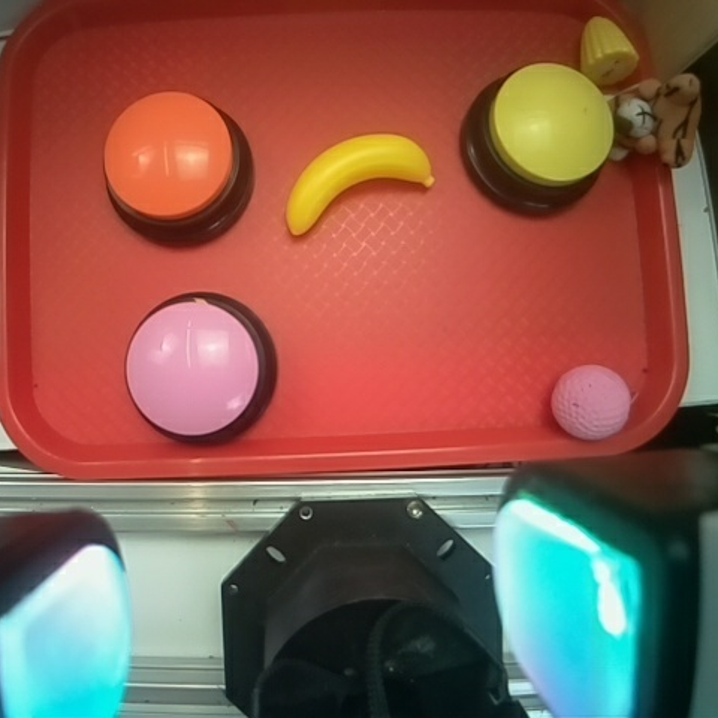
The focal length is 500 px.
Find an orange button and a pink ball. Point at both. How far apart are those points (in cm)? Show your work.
Orange button: pixel (172, 159), depth: about 25.6 cm
Pink ball: pixel (591, 401), depth: about 25.7 cm
Offset across the image: about 25.6 cm
Depth offset = 25.7 - 25.6 = 0.1 cm
Total distance = sqrt(offset across the image^2 + depth offset^2) = sqrt(25.6^2 + 0.1^2) = 25.6 cm
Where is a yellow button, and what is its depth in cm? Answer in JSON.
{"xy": [546, 127], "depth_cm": 25.6}
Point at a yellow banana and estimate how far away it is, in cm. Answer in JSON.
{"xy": [355, 177], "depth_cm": 28.0}
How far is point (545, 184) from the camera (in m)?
0.268
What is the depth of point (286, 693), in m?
0.192
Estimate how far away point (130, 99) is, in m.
0.293
